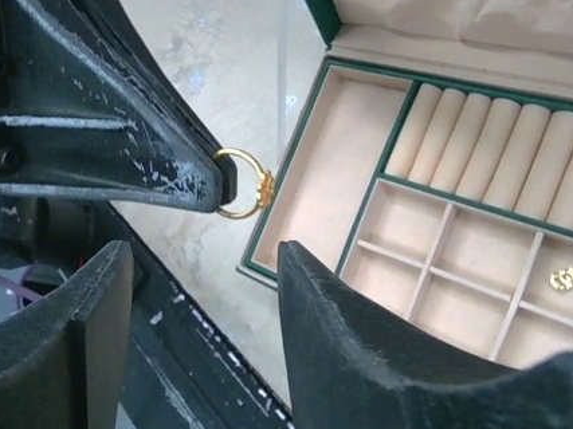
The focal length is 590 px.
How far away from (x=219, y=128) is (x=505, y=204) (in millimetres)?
265

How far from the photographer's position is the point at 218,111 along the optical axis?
0.523 metres

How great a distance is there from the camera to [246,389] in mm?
450

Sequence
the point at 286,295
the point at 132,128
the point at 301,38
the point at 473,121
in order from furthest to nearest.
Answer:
the point at 301,38
the point at 473,121
the point at 132,128
the point at 286,295

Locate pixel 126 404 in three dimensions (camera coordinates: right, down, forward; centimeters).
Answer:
(-13.8, 16.3, 49.3)

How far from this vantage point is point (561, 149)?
33.2cm

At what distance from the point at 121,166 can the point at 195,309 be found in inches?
12.99

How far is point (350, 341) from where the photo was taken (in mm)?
86

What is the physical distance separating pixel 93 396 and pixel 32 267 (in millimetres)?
525

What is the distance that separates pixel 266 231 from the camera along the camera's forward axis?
409mm

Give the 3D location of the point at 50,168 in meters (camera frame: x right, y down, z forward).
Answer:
(-0.077, -0.015, 0.181)

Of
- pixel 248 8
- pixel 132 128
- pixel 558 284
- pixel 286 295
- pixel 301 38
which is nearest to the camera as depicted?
pixel 286 295

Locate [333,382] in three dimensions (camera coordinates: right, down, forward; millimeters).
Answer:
(7, 25, 88)

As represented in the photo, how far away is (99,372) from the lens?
0.104 m

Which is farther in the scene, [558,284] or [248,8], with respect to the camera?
[248,8]

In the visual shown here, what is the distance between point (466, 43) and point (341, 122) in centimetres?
9.5

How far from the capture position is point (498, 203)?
1.120 ft

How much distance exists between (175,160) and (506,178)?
23.3 centimetres

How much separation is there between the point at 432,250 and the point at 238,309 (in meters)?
0.181

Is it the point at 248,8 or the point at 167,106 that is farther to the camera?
the point at 248,8

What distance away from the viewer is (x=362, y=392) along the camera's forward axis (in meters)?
0.072

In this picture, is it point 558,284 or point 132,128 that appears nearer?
point 132,128

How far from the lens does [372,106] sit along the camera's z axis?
406 mm
